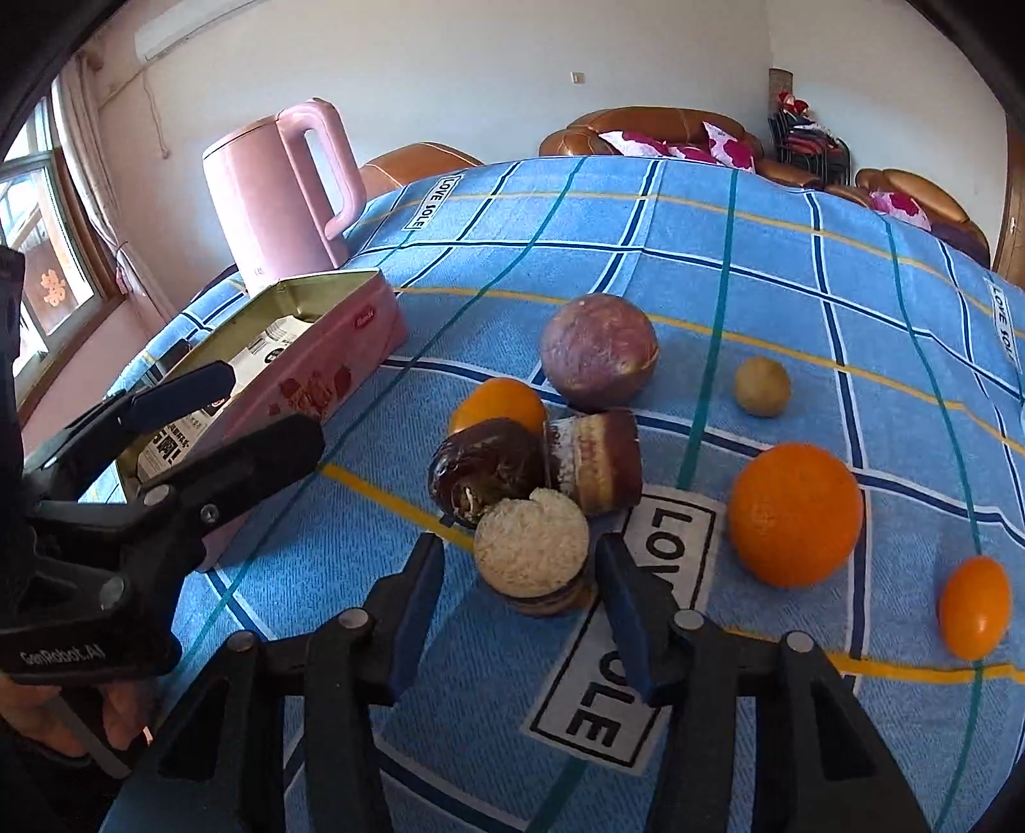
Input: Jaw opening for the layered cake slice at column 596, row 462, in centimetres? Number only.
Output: 2.7
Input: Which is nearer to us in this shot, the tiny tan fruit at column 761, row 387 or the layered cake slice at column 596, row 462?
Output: layered cake slice
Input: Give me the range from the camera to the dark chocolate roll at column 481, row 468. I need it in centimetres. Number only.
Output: 11.5
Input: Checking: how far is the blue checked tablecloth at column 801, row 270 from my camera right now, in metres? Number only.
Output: 0.214
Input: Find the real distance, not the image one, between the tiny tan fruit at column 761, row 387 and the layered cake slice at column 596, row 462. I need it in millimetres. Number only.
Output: 87
